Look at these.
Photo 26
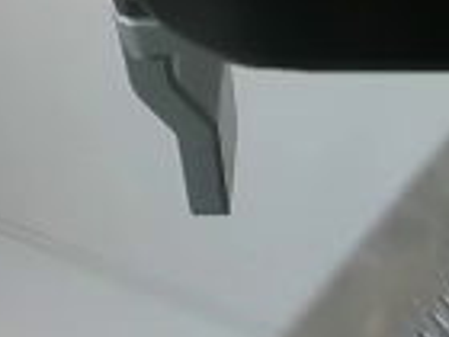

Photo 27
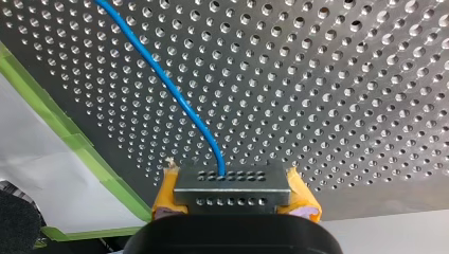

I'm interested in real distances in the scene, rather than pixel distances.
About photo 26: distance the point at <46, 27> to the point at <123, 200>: 0.30 m
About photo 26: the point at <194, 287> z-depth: 1.62 m
